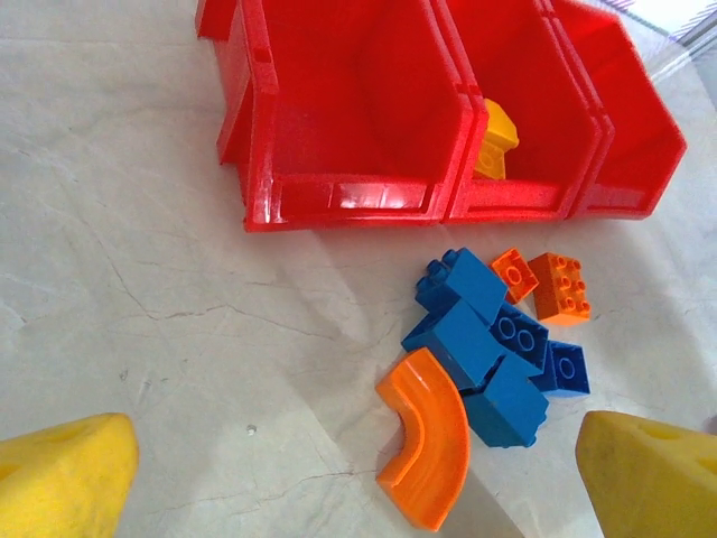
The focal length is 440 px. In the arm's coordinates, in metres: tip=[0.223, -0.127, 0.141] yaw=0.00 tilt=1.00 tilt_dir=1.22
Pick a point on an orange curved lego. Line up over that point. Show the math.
Orange curved lego: at (424, 479)
Spot straight below the gripper: (221, 463)
Offset right in the picture ≈ 0.098 m
Offset up in the picture ≈ -0.006 m
Picture right, in the arm's axes = (cos(yaw), sin(yaw)) = (cos(0.00), sin(0.00)) = (1.000, 0.000)
Picture up, in the arm's axes = (-sin(yaw), cos(yaw)) = (0.000, 1.000)
Move = offset right * picture right + offset up * picture up = 0.098 * (1.000, 0.000) + (-0.006) * (0.000, 1.000) = (0.098, -0.006) m
New position = tip + move = (0.223, -0.127) + (0.098, -0.006) = (0.321, -0.133) m
Distance to move = sqrt(0.098^2 + (-0.006)^2) = 0.098 m
Lined up before the move (within 0.02 m)? 0.098 >= 0.02, so no
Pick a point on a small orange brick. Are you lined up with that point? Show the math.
Small orange brick: at (509, 266)
Spot straight below the gripper: (221, 463)
Offset right in the picture ≈ 0.184 m
Offset up in the picture ≈ 0.131 m
Picture right, in the arm's axes = (cos(yaw), sin(yaw)) = (cos(0.00), sin(0.00)) = (1.000, 0.000)
Picture up, in the arm's axes = (-sin(yaw), cos(yaw)) = (0.000, 1.000)
Move = offset right * picture right + offset up * picture up = 0.184 * (1.000, 0.000) + 0.131 * (0.000, 1.000) = (0.184, 0.131) m
New position = tip + move = (0.223, -0.127) + (0.184, 0.131) = (0.407, 0.004) m
Distance to move = sqrt(0.184^2 + 0.131^2) = 0.226 m
Lined up (within 0.02 m)? 0.226 >= 0.02, so no
